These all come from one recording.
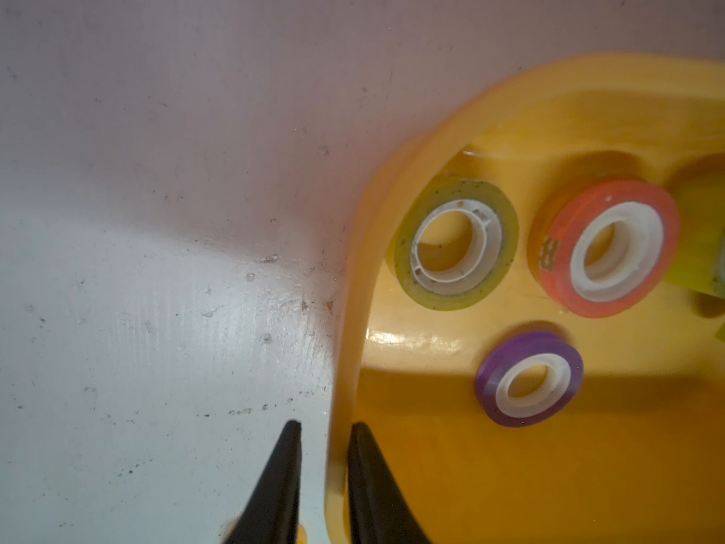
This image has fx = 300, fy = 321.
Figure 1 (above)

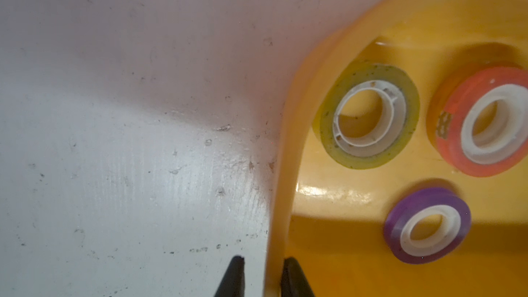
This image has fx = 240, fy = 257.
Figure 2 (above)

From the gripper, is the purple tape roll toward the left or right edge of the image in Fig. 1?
Right
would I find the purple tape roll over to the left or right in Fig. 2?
Right
